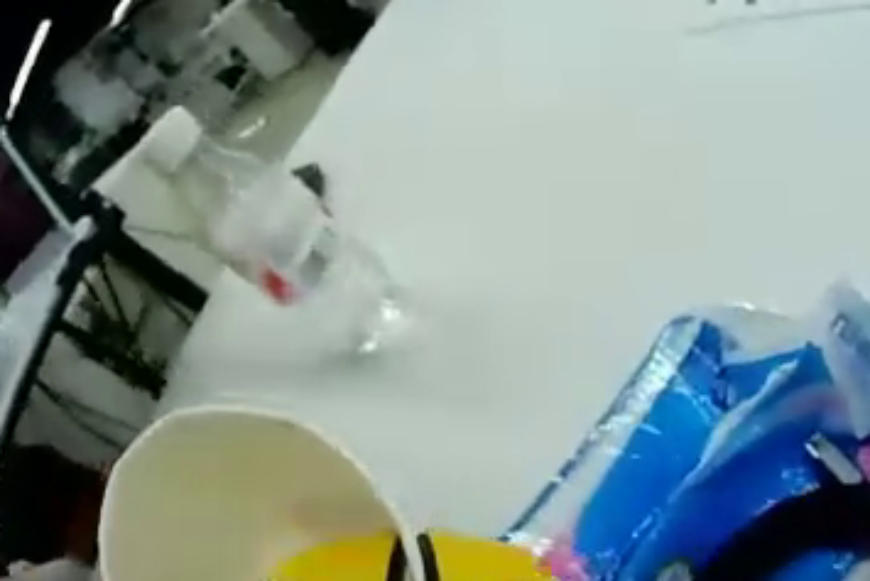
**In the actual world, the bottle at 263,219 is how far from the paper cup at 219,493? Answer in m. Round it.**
Around 0.16 m

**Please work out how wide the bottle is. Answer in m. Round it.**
Around 0.05 m

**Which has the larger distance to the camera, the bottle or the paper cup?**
The bottle

